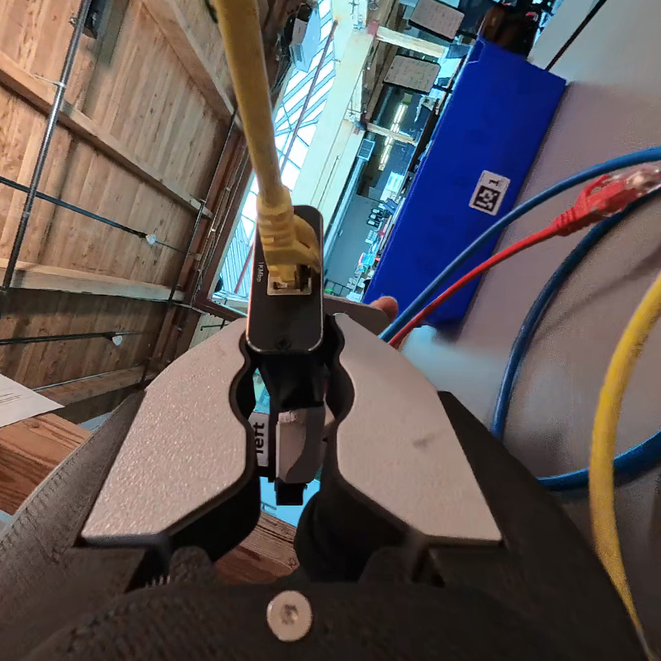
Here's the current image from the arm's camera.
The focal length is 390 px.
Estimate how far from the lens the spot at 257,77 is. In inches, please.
3.0 inches
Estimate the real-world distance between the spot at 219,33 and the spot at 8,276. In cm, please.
381.3 centimetres
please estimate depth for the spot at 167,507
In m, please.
0.063 metres
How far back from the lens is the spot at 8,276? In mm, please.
2373 millimetres
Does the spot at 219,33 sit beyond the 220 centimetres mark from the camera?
Yes
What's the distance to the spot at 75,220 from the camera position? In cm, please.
333.2 centimetres
